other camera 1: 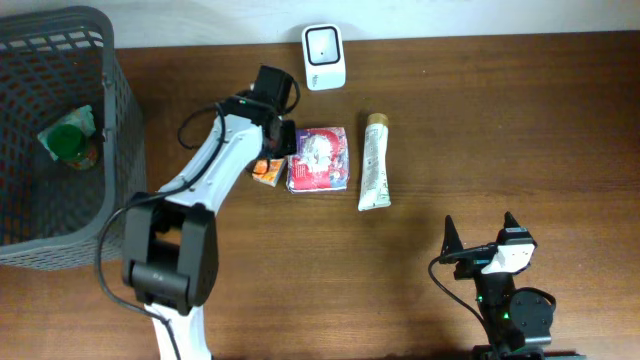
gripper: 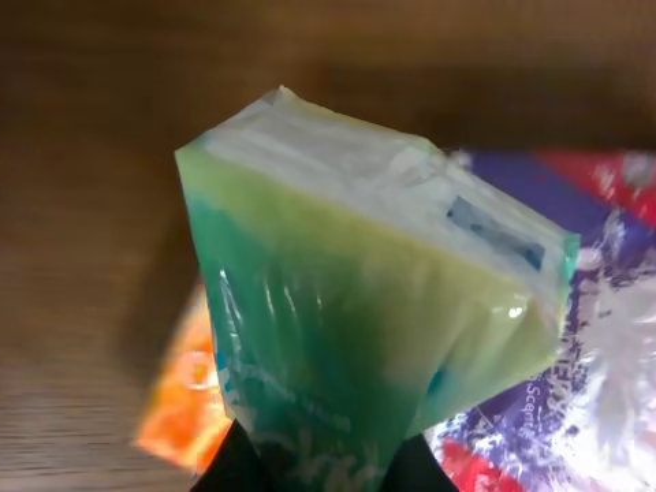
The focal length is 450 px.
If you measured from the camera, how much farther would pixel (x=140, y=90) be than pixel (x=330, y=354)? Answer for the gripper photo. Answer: 80 mm
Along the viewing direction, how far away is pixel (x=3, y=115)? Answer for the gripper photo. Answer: 148 mm
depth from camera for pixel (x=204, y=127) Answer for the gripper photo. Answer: 152 mm
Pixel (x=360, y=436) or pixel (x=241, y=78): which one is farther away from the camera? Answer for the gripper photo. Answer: pixel (x=241, y=78)
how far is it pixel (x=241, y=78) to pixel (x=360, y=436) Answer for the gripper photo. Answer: 124 mm
